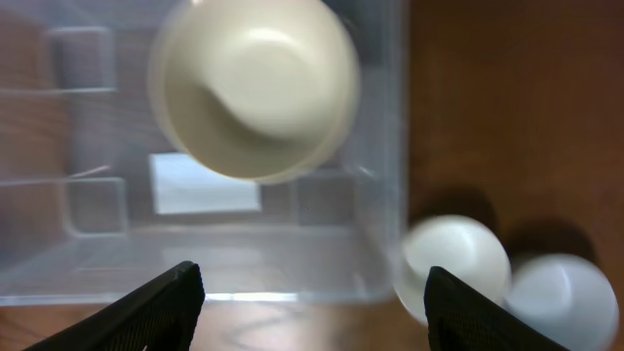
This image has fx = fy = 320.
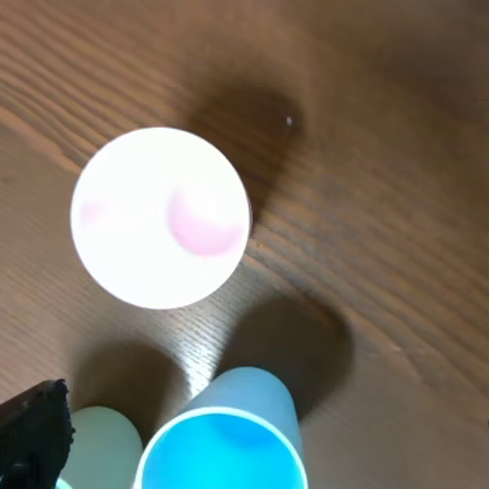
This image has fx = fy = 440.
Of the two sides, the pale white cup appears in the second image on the left.
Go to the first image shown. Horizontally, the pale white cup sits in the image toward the right.
